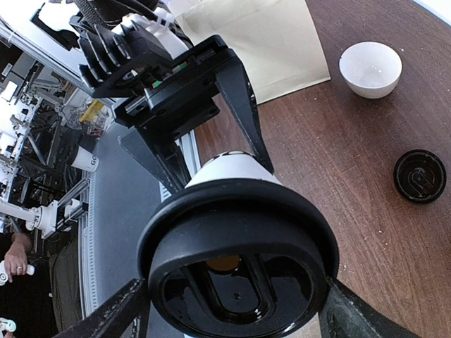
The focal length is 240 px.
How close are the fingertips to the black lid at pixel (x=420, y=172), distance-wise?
I'd put it at 35.9 centimetres.

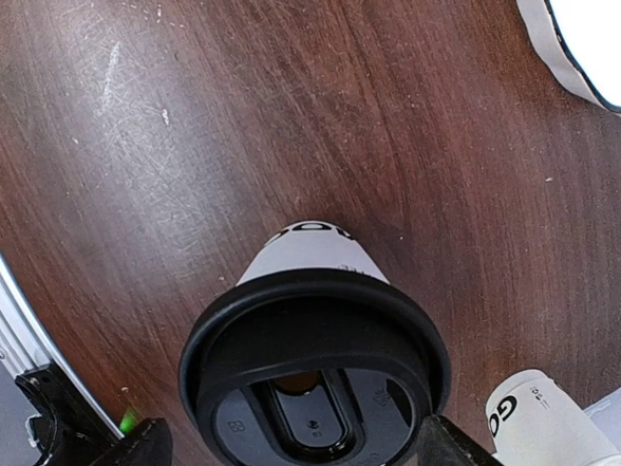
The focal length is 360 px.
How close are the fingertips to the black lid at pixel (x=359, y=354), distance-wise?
I'd put it at 3.5 centimetres.

